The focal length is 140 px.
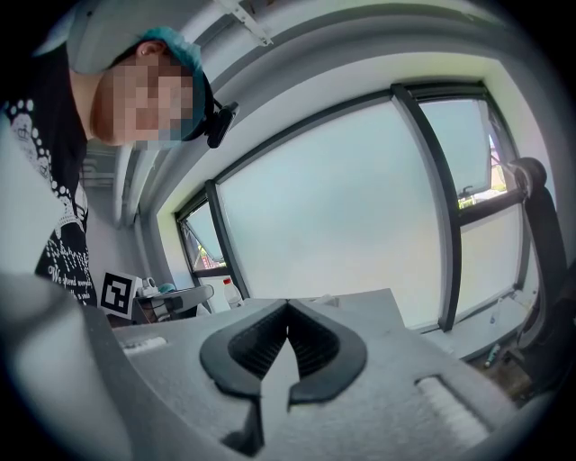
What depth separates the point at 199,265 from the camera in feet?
5.240

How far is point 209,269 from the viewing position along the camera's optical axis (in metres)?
1.383

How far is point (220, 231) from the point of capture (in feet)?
3.814

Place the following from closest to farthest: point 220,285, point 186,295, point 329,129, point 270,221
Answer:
point 186,295 → point 329,129 → point 270,221 → point 220,285

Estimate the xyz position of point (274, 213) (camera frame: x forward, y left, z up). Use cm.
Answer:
(102.3, 11.1, 12.9)

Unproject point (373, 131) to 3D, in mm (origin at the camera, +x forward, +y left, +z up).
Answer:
(663, -523, 621)

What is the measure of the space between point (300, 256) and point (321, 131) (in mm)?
891

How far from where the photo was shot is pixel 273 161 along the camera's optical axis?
966mm

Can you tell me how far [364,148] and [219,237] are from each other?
1339 mm

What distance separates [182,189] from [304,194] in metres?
1.147

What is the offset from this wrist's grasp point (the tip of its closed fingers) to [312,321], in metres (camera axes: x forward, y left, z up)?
(-0.030, -0.022, -0.005)

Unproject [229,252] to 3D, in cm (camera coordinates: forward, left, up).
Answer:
(117.5, 55.3, -19.9)

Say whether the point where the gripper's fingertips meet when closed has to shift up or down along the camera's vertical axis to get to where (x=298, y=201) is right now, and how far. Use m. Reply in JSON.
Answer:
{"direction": "up", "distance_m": 0.259}

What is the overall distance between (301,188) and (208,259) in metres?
1.391

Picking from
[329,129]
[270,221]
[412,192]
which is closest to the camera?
[412,192]

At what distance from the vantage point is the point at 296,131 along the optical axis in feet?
2.610

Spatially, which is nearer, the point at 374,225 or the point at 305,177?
the point at 374,225

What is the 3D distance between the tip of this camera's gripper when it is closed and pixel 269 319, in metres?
0.024

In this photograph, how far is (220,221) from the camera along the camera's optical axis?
1.168 metres

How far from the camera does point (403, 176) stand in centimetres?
63.9

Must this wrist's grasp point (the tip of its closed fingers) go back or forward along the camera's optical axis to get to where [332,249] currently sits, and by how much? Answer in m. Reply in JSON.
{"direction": "forward", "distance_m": 0.779}

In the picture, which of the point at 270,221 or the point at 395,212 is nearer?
the point at 395,212

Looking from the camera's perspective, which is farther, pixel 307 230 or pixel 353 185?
pixel 307 230

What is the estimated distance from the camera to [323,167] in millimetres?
830

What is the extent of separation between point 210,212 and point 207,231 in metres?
0.240

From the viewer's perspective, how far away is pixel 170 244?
140.8 cm

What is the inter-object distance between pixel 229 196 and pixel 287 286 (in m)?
0.965
